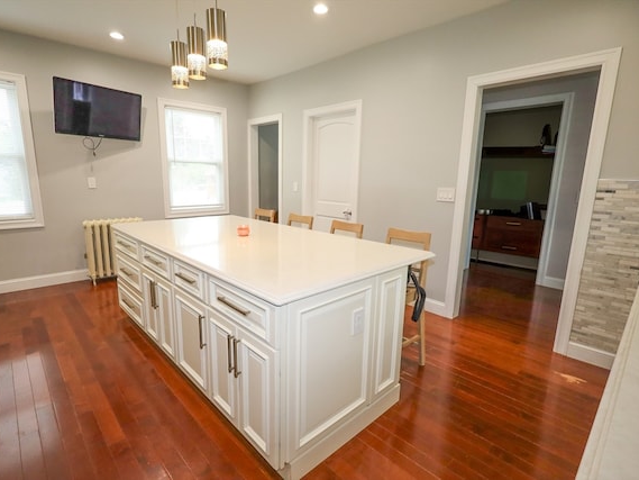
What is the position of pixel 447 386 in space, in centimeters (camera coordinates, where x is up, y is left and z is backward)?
(-94, -82, -215)

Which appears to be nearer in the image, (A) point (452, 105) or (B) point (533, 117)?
(A) point (452, 105)

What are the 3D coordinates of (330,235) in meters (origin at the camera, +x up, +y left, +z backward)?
(0.03, -0.08, -2.38)

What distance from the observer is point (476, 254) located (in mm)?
5461

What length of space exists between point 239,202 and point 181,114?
1523 mm

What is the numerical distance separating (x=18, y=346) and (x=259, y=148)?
13.4 feet

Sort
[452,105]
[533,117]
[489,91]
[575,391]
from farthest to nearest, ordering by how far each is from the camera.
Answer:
[533,117] → [489,91] → [452,105] → [575,391]

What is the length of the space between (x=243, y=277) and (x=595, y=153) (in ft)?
8.16

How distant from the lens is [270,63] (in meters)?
4.04

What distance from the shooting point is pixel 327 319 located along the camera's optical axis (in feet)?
4.69

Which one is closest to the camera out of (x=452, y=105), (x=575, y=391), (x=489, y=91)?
(x=575, y=391)

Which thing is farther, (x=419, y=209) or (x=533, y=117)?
(x=533, y=117)

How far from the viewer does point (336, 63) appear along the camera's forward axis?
382 centimetres

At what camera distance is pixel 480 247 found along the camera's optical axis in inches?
206

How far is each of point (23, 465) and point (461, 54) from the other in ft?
12.9

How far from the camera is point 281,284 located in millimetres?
1291

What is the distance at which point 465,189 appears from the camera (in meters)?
2.96

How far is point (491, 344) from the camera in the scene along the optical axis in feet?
8.87

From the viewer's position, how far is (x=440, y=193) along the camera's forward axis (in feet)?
10.2

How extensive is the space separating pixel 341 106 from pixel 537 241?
10.8 ft

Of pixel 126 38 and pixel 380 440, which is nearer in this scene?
pixel 380 440

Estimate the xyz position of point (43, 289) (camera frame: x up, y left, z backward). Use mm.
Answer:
(-556, 3108, -3594)

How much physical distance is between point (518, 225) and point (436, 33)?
3.02m
